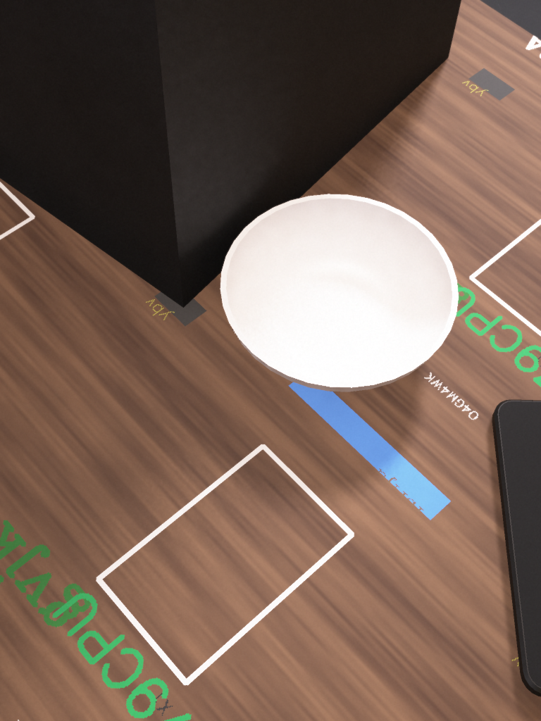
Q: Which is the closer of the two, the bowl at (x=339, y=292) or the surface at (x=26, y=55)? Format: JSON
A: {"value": "surface at (x=26, y=55)"}
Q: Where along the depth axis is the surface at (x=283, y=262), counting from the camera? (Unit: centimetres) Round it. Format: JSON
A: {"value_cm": 53}
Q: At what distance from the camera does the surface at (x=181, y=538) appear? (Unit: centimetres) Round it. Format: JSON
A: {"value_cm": 46}
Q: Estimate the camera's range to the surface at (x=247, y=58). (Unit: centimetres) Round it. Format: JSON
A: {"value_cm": 43}
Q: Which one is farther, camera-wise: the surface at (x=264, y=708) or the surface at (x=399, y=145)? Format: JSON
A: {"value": "surface at (x=399, y=145)"}
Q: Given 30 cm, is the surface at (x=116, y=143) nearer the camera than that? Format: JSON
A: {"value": false}
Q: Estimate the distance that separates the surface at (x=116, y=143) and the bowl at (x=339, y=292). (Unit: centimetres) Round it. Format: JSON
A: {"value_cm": 15}
